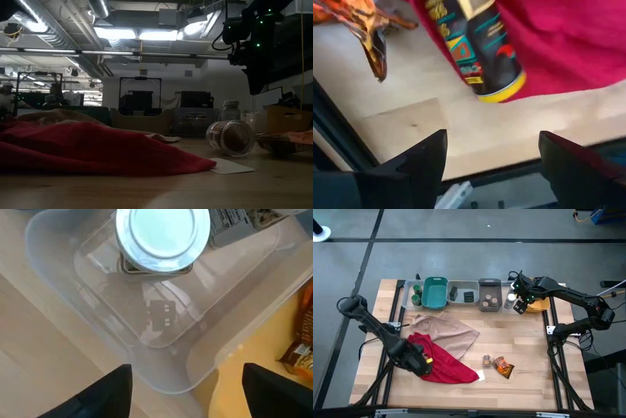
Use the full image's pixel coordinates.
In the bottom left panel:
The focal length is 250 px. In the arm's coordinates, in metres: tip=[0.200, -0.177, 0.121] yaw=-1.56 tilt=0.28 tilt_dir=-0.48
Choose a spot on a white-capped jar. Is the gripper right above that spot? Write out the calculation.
White-capped jar: pixel (162, 231)
Going straight down, the gripper lands at: (158, 338)
Offset right in the picture ~ -0.011 m
Offset up in the picture ~ 0.065 m
Picture right, in the arm's axes = (cos(yaw), sin(yaw)) = (cos(-1.56), sin(-1.56)) = (0.011, -1.000)
Picture up, in the arm's axes = (-sin(yaw), cos(yaw)) = (1.000, 0.011)
Move = offset right * picture right + offset up * picture up = -0.011 * (0.011, -1.000) + 0.065 * (1.000, 0.011) = (0.065, 0.012) m
Target = tip + move = (0.200, -0.177) + (0.065, 0.012) = (0.265, -0.165) m
Length of the move = sqrt(0.065**2 + 0.012**2) = 0.066 m
Lined up (within 0.02 m)? 0.066 >= 0.02, so no
